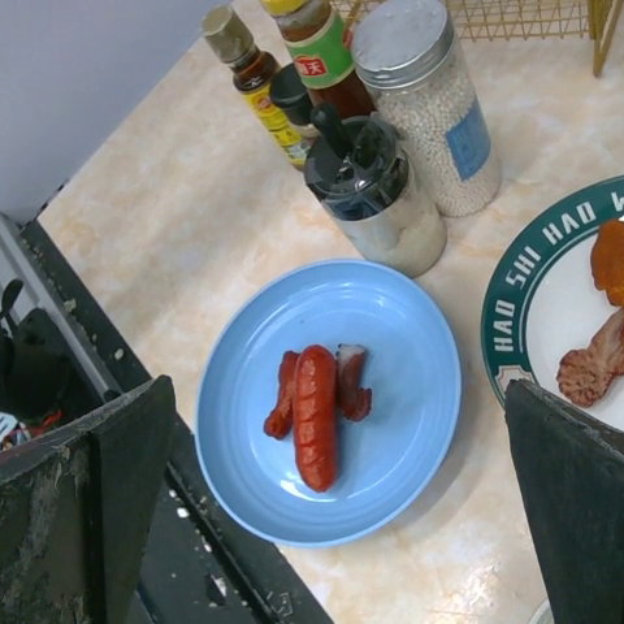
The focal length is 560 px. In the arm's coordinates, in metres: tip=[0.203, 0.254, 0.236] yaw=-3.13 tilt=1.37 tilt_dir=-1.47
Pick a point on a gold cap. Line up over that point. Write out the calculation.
Gold cap: pixel (229, 38)
Going straight down, the gripper lands at: (492, 512)
Error right in the picture ~ -0.116 m
Error up in the picture ~ 0.293 m
Picture right, in the arm's axes = (cos(yaw), sin(yaw)) = (cos(-3.13), sin(-3.13)) = (-1.000, -0.012)
Picture up, in the arm's axes = (-sin(yaw), cos(yaw)) = (0.012, -1.000)
Move = error right * picture right + error up * picture up = -0.116 * (-1.000, -0.012) + 0.293 * (0.012, -1.000) = (0.120, -0.292) m
New position = tip + move = (0.203, 0.254) + (0.120, -0.292) = (0.323, -0.038) m
Length of the move = sqrt(0.120**2 + (-0.292)**2) = 0.316 m
Lined up before the move (within 0.02 m)? 0.316 >= 0.02, so no
